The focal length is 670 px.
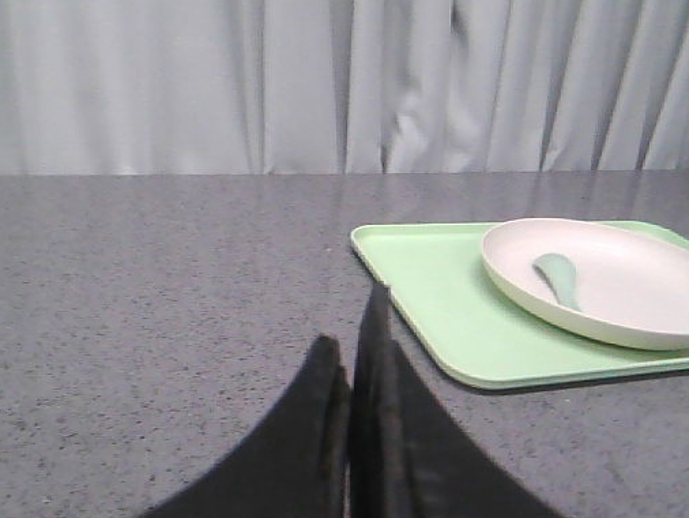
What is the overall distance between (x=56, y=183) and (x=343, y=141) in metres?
0.34

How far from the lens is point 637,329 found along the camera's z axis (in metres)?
0.48

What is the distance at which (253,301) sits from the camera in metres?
0.53

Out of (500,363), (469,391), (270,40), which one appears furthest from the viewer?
(270,40)

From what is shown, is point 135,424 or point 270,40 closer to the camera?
point 135,424

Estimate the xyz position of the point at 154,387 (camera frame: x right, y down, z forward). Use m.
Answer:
(-0.117, 0.079, 0.421)

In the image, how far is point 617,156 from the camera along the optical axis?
3.329 feet

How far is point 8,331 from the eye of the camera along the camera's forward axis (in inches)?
18.24

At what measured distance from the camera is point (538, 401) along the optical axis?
17.47 inches

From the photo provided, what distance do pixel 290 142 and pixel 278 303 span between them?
0.34 m

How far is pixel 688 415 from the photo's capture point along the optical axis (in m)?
0.44

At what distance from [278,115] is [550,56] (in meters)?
0.39

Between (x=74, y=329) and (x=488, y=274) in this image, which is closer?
(x=74, y=329)

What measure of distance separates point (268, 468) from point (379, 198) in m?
0.72

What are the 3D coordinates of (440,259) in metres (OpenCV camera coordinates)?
(0.091, 0.001, 0.632)

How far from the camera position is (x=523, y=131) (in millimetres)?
947

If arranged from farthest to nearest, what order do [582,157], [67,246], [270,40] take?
1. [582,157]
2. [270,40]
3. [67,246]

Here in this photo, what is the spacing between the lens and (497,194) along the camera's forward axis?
847 mm

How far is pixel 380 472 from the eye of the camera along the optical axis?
0.276ft

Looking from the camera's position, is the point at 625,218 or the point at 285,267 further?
the point at 625,218

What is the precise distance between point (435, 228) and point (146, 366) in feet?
1.13

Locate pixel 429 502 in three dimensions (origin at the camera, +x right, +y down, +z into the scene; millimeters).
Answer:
(9, 25, 70)

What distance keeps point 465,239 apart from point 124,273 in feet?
1.09
